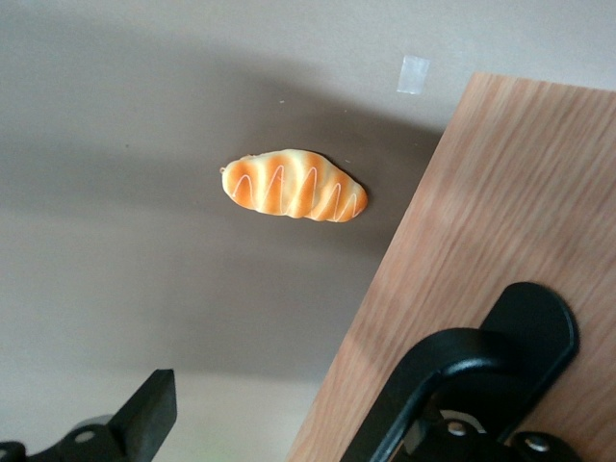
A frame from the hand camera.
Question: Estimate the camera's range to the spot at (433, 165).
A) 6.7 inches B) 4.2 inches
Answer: A) 6.7 inches

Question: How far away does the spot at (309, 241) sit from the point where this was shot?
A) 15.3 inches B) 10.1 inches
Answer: A) 15.3 inches

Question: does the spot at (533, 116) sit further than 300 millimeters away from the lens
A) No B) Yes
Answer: A) No

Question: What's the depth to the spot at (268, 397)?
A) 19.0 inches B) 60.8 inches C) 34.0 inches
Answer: A) 19.0 inches

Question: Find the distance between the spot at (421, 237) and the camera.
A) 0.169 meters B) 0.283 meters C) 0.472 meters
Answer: A) 0.169 meters

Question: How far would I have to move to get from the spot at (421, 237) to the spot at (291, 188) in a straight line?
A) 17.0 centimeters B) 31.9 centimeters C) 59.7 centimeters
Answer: A) 17.0 centimeters

